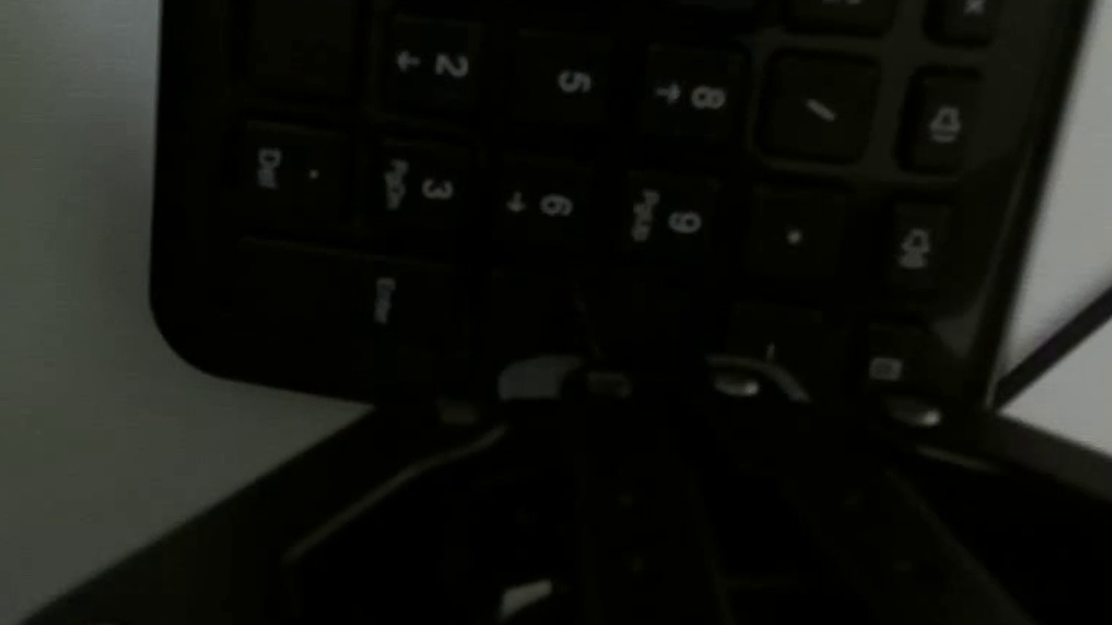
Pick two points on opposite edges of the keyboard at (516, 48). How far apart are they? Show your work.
Real span ≈ 13.5 cm
Endpoints: (162, 46), (1076, 53)
Apparent span = √((1076 - 162)² + (53 - 46)²) = 914 px
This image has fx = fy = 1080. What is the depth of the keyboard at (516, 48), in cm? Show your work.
Depth = focal length × real span / apparent span = 1080 × 13.5 / 914 = 16.0 cm
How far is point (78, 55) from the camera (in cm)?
18.1
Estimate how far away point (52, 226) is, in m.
0.189
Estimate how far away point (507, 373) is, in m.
0.165
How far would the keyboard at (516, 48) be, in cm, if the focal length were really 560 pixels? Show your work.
Depth = focal length × real span / apparent span = 560 × 13.5 / 914 = 8.3 cm
